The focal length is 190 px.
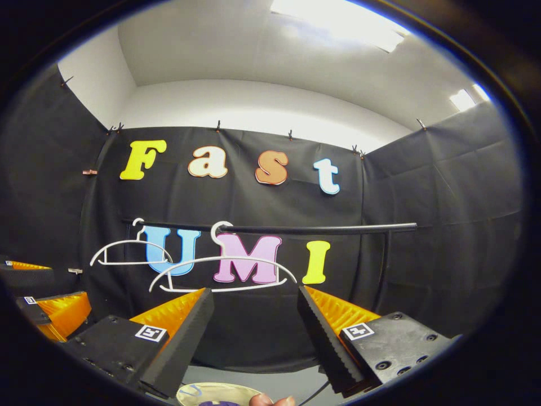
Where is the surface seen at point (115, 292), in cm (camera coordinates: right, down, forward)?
(-92.0, 61.8, 65.2)

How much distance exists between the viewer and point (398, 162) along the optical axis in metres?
0.993

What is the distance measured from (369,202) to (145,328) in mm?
1391

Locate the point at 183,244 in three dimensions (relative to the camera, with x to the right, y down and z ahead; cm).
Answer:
(-44.2, 24.1, 82.8)

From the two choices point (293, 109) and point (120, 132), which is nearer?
point (120, 132)

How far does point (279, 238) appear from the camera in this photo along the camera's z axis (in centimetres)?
97.9

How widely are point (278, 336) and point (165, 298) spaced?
2.414 ft

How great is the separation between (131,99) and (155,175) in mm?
1398

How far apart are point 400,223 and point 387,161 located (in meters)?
0.502

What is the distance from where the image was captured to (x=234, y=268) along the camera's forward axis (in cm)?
87.9

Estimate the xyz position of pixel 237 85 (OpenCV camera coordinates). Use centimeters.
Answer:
(-32.0, -145.6, 157.1)

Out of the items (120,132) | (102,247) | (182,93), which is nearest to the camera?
(102,247)

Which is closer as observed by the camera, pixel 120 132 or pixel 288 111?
pixel 120 132

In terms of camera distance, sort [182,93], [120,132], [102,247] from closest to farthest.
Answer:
[102,247]
[120,132]
[182,93]

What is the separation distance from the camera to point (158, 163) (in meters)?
0.878

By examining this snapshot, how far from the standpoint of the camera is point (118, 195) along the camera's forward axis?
76.0 cm

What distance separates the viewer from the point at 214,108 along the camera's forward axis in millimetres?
1430

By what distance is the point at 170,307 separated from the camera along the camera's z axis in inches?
3.79

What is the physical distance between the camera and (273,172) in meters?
1.056

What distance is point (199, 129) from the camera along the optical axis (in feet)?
3.286

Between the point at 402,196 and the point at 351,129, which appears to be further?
the point at 351,129

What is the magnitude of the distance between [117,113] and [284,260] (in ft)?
7.003

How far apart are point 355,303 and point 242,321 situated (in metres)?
0.801
